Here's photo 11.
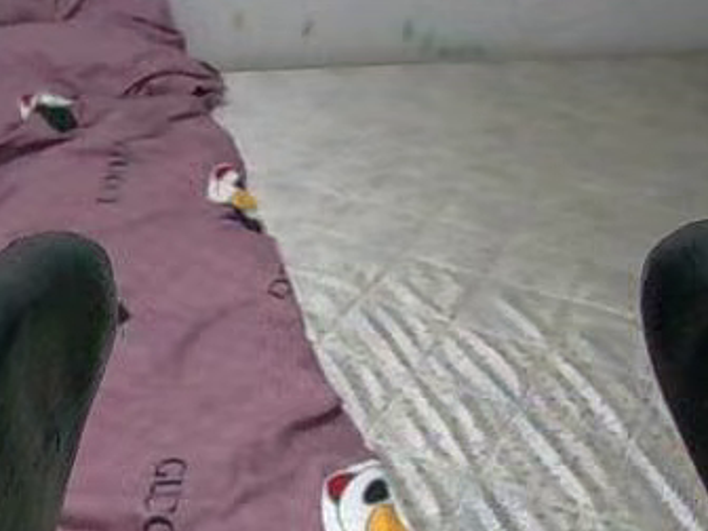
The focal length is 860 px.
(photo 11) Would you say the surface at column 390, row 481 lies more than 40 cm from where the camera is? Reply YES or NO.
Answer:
YES
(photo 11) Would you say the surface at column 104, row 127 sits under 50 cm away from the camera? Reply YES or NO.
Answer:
NO
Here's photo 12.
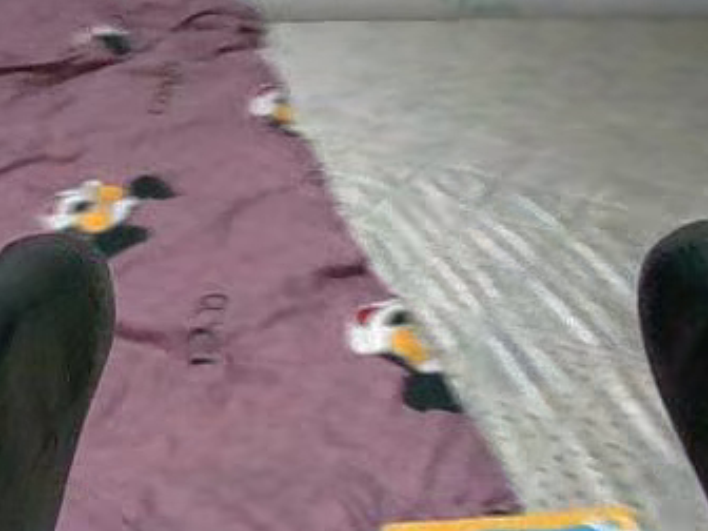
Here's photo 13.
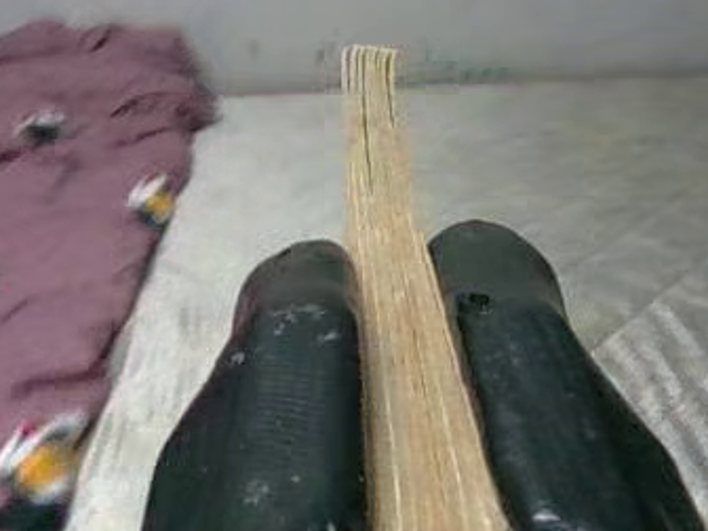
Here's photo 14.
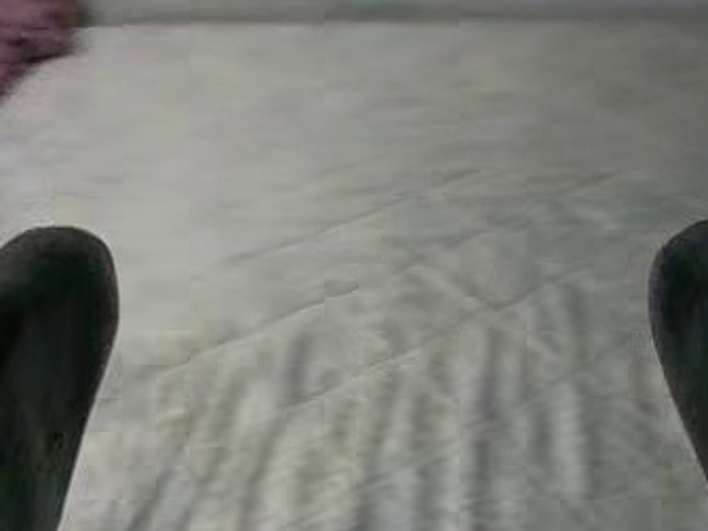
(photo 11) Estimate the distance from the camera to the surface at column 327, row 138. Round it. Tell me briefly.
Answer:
Roughly 118 cm from the viewpoint.
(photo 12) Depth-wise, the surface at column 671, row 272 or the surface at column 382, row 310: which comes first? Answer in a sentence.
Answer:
The surface at column 671, row 272 is closest.
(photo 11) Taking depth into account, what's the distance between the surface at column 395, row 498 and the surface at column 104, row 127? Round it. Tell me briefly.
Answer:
Looks like 63 cm.
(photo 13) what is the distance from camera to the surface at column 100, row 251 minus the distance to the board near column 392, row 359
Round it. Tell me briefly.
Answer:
by 88 cm
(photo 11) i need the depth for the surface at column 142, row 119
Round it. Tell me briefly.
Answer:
Somewhere near 107 cm.
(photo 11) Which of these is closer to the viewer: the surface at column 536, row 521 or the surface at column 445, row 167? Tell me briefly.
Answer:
The surface at column 536, row 521, it seems.
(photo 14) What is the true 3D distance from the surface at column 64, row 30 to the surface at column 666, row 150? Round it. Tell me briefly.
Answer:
90 cm
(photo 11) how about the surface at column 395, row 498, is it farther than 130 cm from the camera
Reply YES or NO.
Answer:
NO
